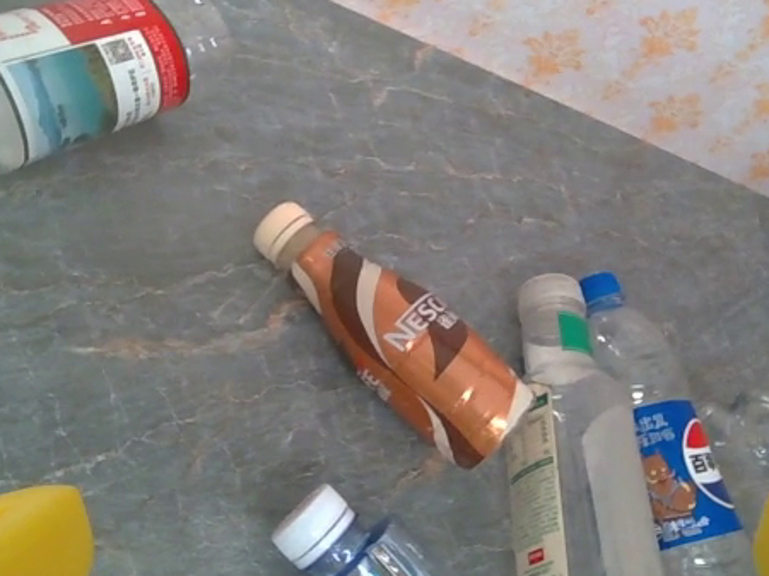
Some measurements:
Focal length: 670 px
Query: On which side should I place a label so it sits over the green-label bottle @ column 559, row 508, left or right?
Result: right
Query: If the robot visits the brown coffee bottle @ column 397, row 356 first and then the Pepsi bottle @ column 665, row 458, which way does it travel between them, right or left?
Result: right
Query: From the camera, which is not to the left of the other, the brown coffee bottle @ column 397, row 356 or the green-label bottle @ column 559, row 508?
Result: the green-label bottle
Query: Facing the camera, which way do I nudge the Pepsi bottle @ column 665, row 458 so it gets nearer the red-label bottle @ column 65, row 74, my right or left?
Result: right
